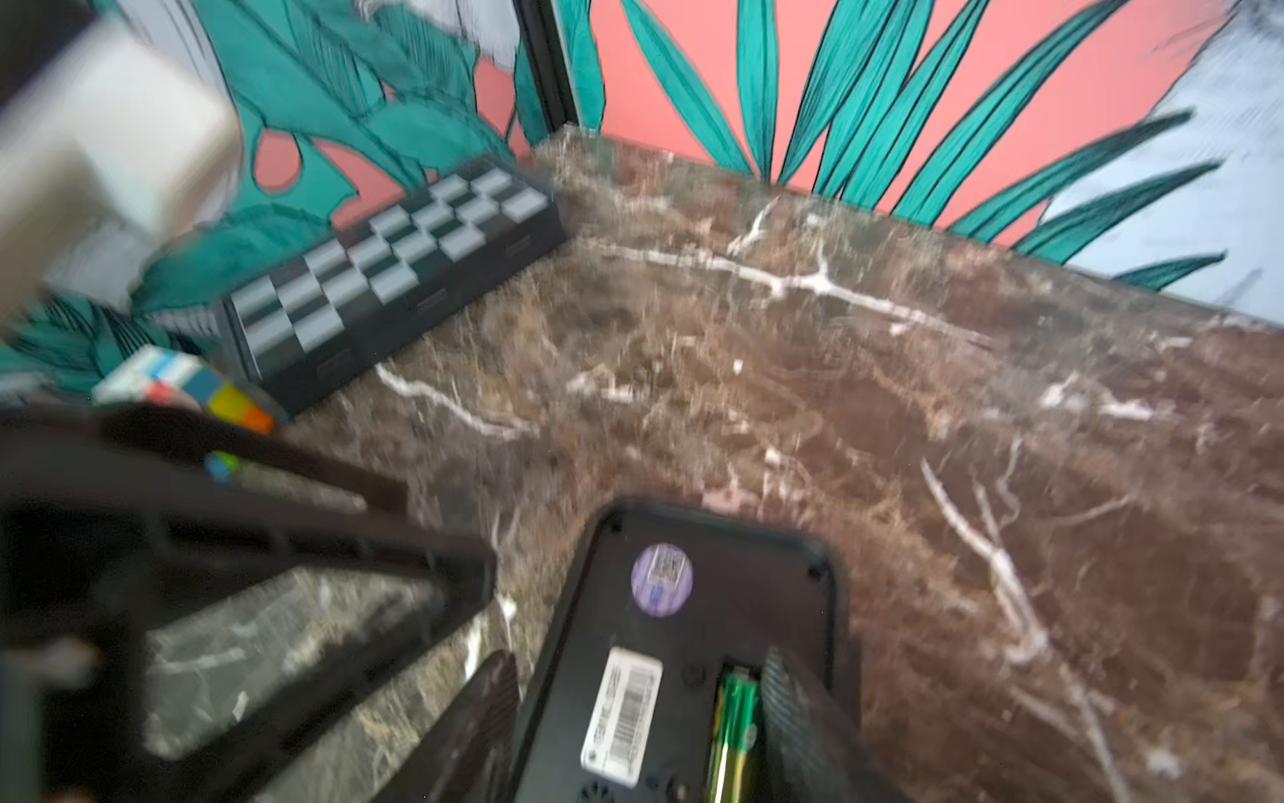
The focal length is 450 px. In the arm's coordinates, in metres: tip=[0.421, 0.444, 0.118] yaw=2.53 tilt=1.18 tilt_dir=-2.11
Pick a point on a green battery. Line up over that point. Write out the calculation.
Green battery: pixel (733, 757)
Where the gripper would land: (670, 723)
Gap right in the picture ≈ 0.018 m
Gap up in the picture ≈ -0.008 m
Picture right, in the arm's axes = (cos(yaw), sin(yaw)) = (cos(2.53), sin(2.53)) = (-0.819, 0.574)
Picture up, in the arm's axes = (-sin(yaw), cos(yaw)) = (-0.574, -0.819)
Move = gap right · picture right + gap up · picture up = 0.018 · (-0.819, 0.574) + (-0.008) · (-0.574, -0.819) = (-0.010, 0.017) m
Target = tip + move = (0.421, 0.444) + (-0.010, 0.017) = (0.411, 0.461) m
Distance to move = √((-0.010)² + 0.017²) = 0.01972 m
Lined up before moving (within 0.02 m)? 0.01972 < 0.02, so yes
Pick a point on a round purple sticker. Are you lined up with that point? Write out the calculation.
Round purple sticker: pixel (662, 570)
Where the gripper would land: (670, 723)
Gap right in the picture ≈ -0.001 m
Gap up in the picture ≈ 0.045 m
Picture right, in the arm's axes = (cos(yaw), sin(yaw)) = (cos(2.53), sin(2.53)) = (-0.819, 0.574)
Picture up, in the arm's axes = (-sin(yaw), cos(yaw)) = (-0.574, -0.819)
Move = gap right · picture right + gap up · picture up = -0.001 · (-0.819, 0.574) + 0.045 · (-0.574, -0.819) = (-0.025, -0.037) m
Target = tip + move = (0.421, 0.444) + (-0.025, -0.037) = (0.396, 0.407) m
Distance to move = √((-0.025)² + (-0.037)²) = 0.045 m
Lined up (within 0.02 m)? 0.045 ≥ 0.02, so no
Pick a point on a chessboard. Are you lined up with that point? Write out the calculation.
Chessboard: pixel (318, 319)
Where the gripper would land: (670, 723)
Gap right in the picture ≈ -0.226 m
Gap up in the picture ≈ 0.215 m
Picture right, in the arm's axes = (cos(yaw), sin(yaw)) = (cos(2.53), sin(2.53)) = (-0.819, 0.574)
Picture up, in the arm's axes = (-sin(yaw), cos(yaw)) = (-0.574, -0.819)
Move = gap right · picture right + gap up · picture up = -0.226 · (-0.819, 0.574) + 0.215 · (-0.574, -0.819) = (0.062, -0.306) m
Target = tip + move = (0.421, 0.444) + (0.062, -0.306) = (0.483, 0.138) m
Distance to move = √(0.062² + (-0.306)²) = 0.312 m
Lined up (within 0.02 m)? 0.312 ≥ 0.02, so no
